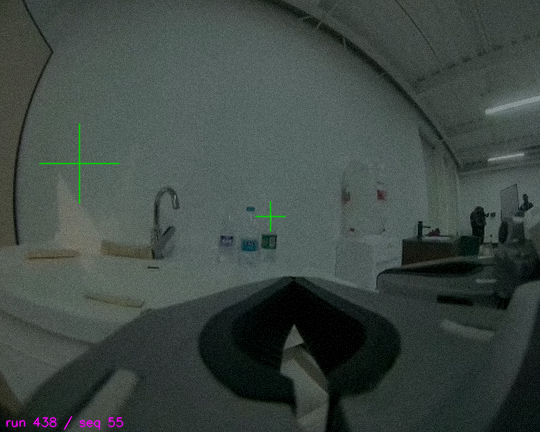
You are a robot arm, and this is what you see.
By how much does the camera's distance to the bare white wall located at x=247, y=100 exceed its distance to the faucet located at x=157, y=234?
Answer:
About 161 millimetres.
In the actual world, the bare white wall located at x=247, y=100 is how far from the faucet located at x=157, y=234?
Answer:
About 732 millimetres.
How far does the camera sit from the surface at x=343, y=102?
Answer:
About 976 millimetres.
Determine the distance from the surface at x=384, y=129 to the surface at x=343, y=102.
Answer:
About 563 millimetres.
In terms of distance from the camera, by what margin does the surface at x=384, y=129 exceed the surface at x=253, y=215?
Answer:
About 558 millimetres.
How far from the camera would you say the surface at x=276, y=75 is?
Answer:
About 766 millimetres.
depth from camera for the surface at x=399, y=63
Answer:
About 1075 millimetres.
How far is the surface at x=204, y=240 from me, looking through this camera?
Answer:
About 682 millimetres.
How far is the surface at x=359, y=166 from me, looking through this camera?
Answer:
About 814 millimetres.
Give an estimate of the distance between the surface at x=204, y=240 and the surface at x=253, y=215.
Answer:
About 245 millimetres.
